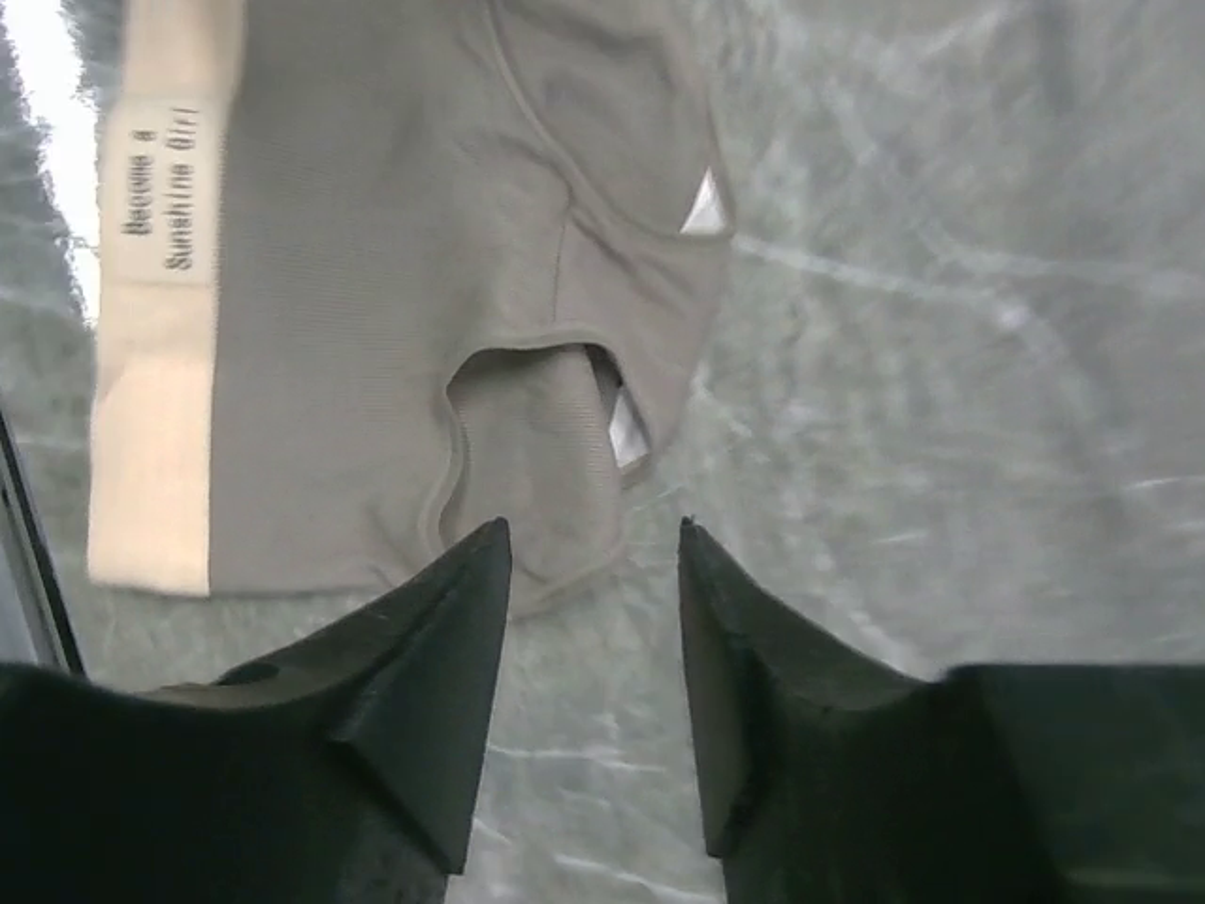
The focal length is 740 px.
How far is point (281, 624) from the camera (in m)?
0.269
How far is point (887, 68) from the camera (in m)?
0.352
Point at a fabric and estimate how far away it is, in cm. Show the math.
Location: (417, 236)
Edges: (104, 287), (713, 312)
Apparent size = √((713 - 104)² + (312 - 287)²) = 610 px
Real size ≈ 22.8 cm
Depth = focal length · real size / apparent size = 740 · 22.8 / 610 = 27.7 cm
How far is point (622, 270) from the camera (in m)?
0.309
